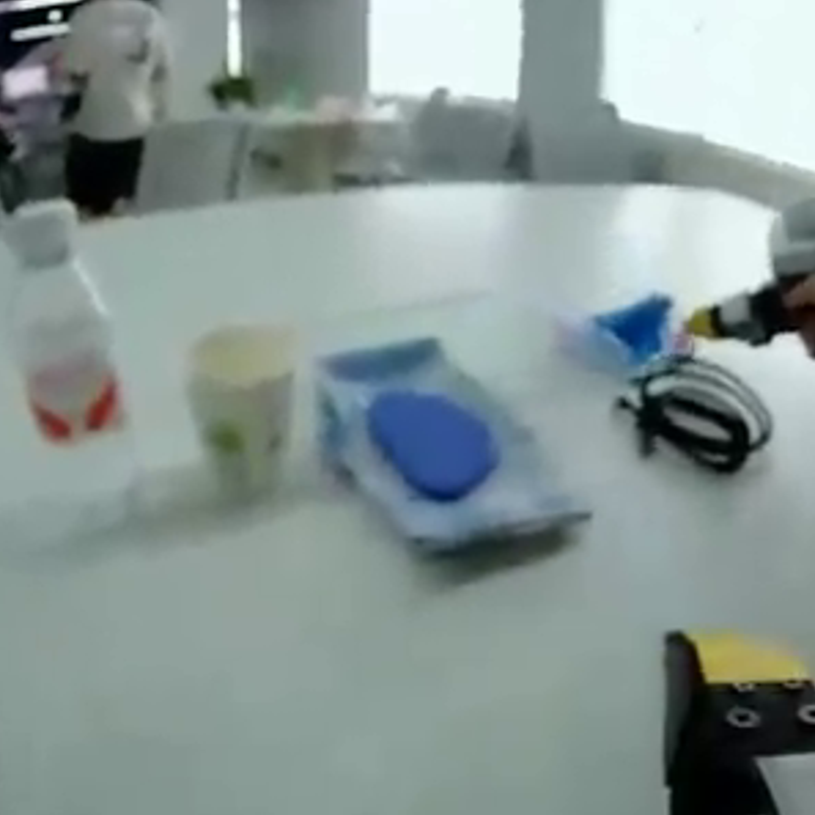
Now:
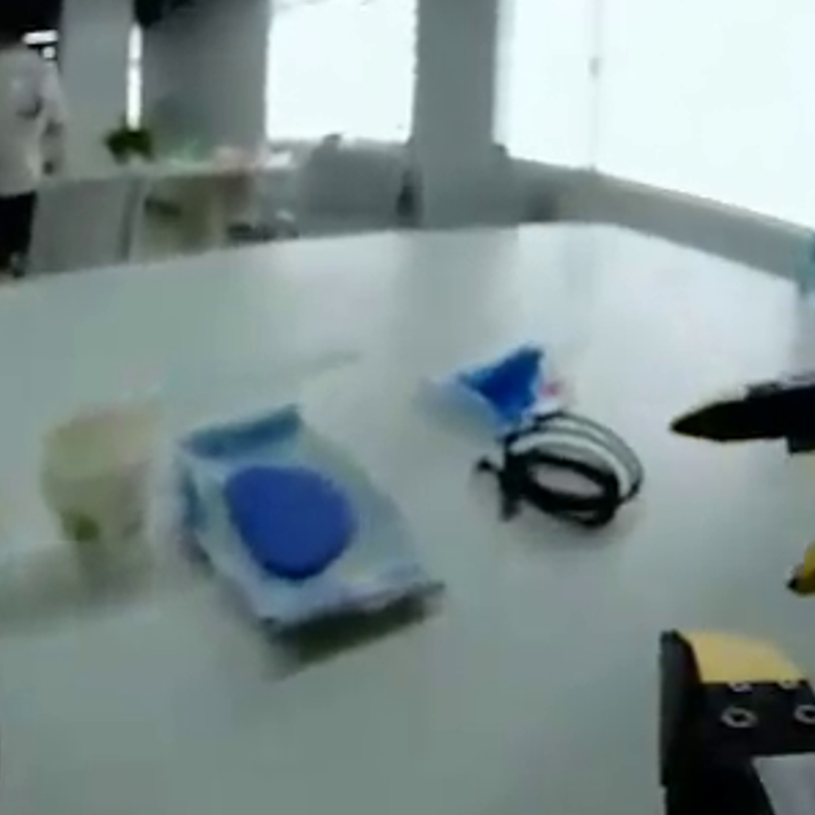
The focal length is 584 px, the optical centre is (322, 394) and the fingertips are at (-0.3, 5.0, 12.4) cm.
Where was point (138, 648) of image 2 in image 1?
[282, 564]
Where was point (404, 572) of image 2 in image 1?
[551, 501]
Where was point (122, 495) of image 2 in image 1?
[266, 410]
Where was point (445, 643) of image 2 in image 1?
[593, 571]
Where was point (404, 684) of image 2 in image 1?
[554, 609]
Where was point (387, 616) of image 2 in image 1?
[536, 542]
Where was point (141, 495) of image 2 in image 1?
[283, 412]
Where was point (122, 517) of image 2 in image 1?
[266, 431]
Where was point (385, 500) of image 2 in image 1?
[526, 432]
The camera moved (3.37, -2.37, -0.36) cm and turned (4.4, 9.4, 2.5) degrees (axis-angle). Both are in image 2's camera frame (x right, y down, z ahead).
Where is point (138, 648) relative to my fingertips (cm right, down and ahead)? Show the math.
Match in image 1: (282, 564)
Lens distortion: too large to triangulate
Depth ~ 27.3 cm
Right of the camera ~ -9.6 cm
Down from the camera ~ 13.3 cm
From the fingertips = (right, down, depth) - fingertips = (-9.6, 13.3, 27.3) - (-0.3, 5.0, 12.4) = (-9.3, 8.3, 14.9) cm
If I closed now, would that point be between the fingertips? no
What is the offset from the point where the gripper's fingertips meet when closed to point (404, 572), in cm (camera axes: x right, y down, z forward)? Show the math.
Match in image 1: (551, 501)
Lens distortion: too large to triangulate
Depth ~ 31.8 cm
Right of the camera ~ 4.7 cm
Down from the camera ~ 10.1 cm
From the fingertips = (right, down, depth) - fingertips = (4.7, 10.1, 31.8) - (-0.3, 5.0, 12.4) = (5.0, 5.1, 19.4) cm
If I closed now, would that point be between the fingertips? no
